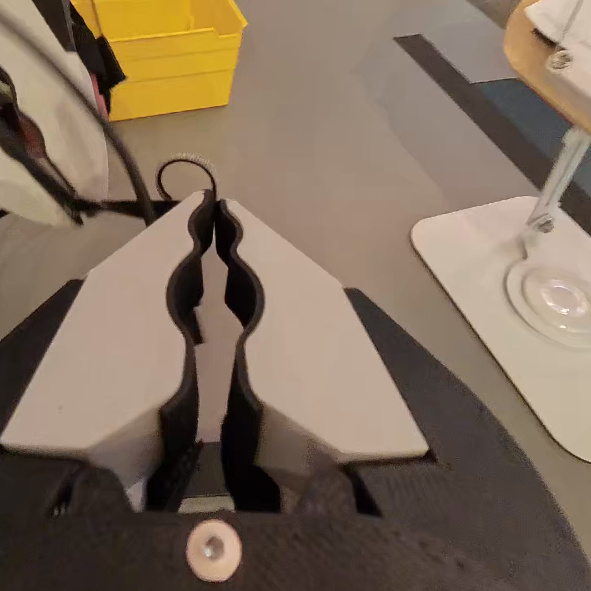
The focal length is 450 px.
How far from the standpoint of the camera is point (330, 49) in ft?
2.02

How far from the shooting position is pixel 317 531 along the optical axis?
5.6 cm

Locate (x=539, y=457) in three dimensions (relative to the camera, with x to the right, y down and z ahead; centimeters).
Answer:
(15.7, 10.5, 36.2)

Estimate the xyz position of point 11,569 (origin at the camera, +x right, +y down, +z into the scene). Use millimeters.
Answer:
(-31, 29, 47)

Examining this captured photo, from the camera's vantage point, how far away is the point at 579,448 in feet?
1.21

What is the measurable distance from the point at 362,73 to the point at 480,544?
0.63 m

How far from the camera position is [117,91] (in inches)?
16.77

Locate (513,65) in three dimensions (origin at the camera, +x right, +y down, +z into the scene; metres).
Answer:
(0.151, -0.172, 0.344)

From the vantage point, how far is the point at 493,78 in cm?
62.9

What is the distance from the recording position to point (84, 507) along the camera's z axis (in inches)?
2.19

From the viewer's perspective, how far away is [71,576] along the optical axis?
0.05 metres

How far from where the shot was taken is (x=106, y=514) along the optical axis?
0.05 meters

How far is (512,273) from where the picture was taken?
437 mm
